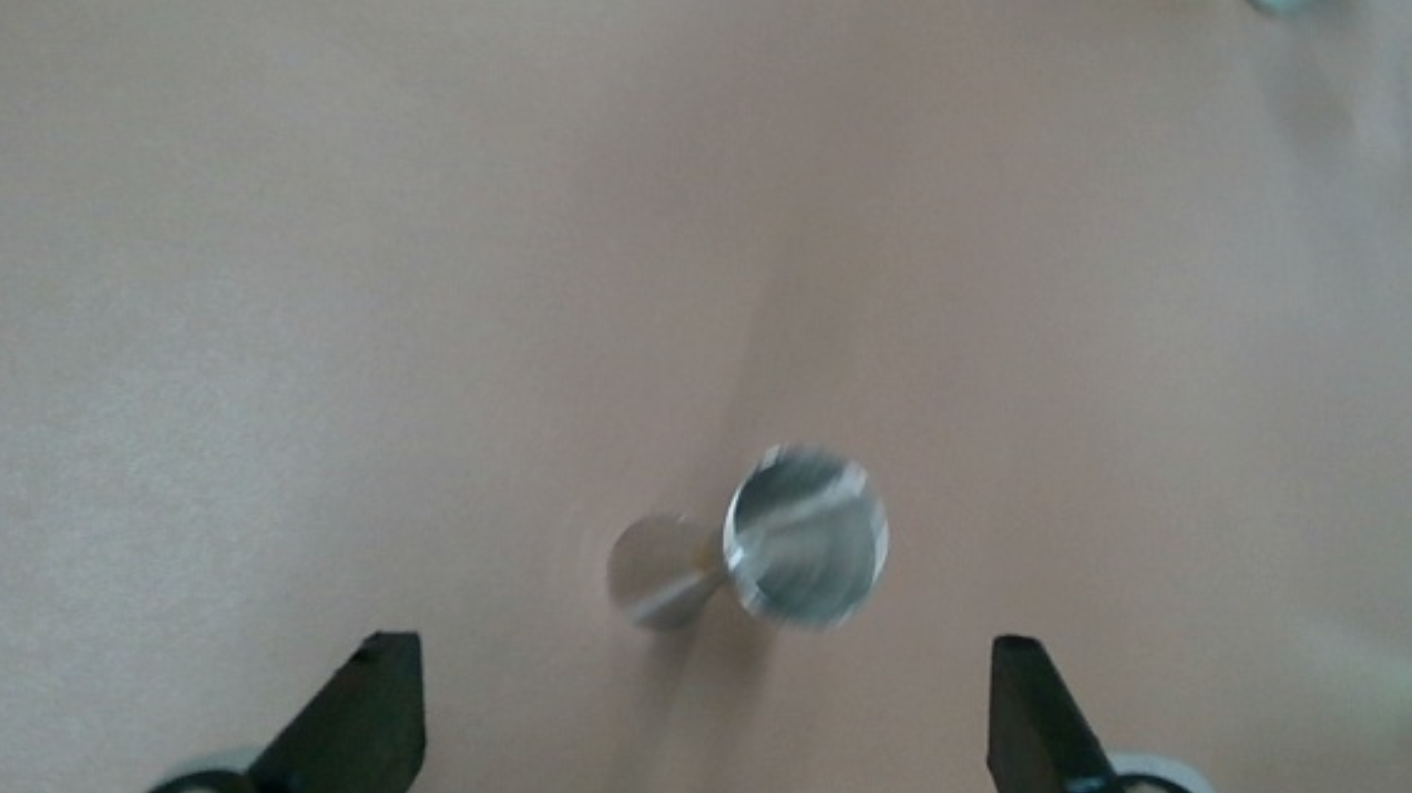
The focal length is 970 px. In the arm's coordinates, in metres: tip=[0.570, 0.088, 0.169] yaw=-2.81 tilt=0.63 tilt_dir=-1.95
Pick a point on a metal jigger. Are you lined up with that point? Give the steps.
Metal jigger: pixel (799, 550)
Spot straight below the gripper: (508, 662)
Error right in the picture: about 0.066 m
Error up in the picture: about 0.030 m
Picture right, in the arm's axes = (cos(yaw), sin(yaw)) = (cos(-2.81), sin(-2.81)) = (-0.946, -0.326)
Picture up, in the arm's axes = (-sin(yaw), cos(yaw)) = (0.326, -0.946)
Move = error right * picture right + error up * picture up = 0.066 * (-0.946, -0.326) + 0.030 * (0.326, -0.946) = (-0.053, -0.050) m
Target = tip + move = (0.570, 0.088) + (-0.053, -0.050) = (0.517, 0.038) m
Distance to move = sqrt((-0.053)^2 + (-0.050)^2) = 0.073 m
Lined up (within 0.02 m)? 0.073 >= 0.02, so no
